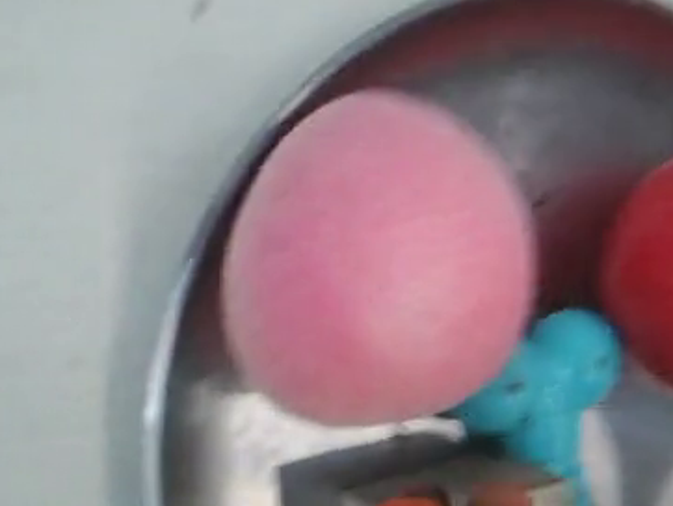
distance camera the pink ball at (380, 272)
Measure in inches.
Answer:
8.0 in.
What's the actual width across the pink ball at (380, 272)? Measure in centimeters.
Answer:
I'd put it at 7.7 cm.
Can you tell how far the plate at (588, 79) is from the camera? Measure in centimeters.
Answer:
I'd estimate 29.9 cm.
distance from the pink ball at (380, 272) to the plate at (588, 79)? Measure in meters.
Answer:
About 0.132 m.
